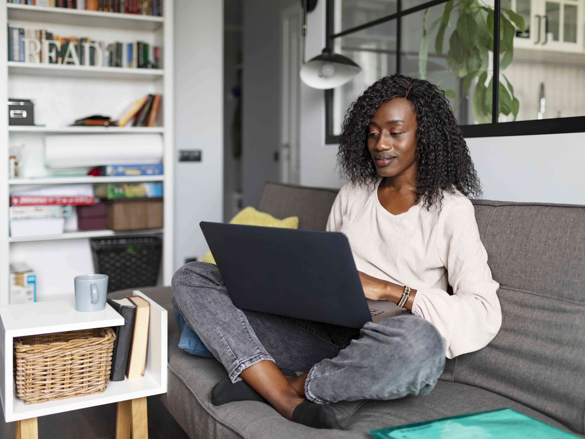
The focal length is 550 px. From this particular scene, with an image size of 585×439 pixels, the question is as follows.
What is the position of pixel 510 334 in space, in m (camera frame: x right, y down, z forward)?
(0.53, 0.28, 1.35)

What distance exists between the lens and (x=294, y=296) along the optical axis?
4.23 ft

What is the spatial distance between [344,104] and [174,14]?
1283mm

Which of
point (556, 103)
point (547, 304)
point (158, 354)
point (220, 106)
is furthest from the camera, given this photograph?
point (220, 106)

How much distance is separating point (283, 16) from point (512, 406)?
4.15m

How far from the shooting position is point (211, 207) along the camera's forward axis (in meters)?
3.56

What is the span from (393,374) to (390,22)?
252cm

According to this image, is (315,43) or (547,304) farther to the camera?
(315,43)

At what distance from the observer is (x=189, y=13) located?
11.1 ft

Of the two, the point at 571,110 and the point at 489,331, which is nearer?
the point at 489,331

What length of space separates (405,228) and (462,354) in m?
0.37

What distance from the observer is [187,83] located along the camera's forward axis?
3.40 metres

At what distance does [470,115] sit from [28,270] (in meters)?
2.31

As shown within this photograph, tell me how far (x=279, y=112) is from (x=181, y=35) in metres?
1.66

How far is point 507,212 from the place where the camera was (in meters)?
1.46

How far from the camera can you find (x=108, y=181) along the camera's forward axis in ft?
9.99

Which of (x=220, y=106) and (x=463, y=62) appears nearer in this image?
(x=463, y=62)

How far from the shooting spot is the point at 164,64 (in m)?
3.03

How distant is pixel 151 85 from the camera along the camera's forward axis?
3303 mm

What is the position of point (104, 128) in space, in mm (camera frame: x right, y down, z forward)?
(-1004, -486, 2952)

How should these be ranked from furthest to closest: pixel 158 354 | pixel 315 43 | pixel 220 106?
1. pixel 220 106
2. pixel 315 43
3. pixel 158 354

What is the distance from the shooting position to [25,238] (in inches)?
112

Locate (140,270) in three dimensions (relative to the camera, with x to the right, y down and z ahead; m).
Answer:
(-0.87, 0.29, 3.16)
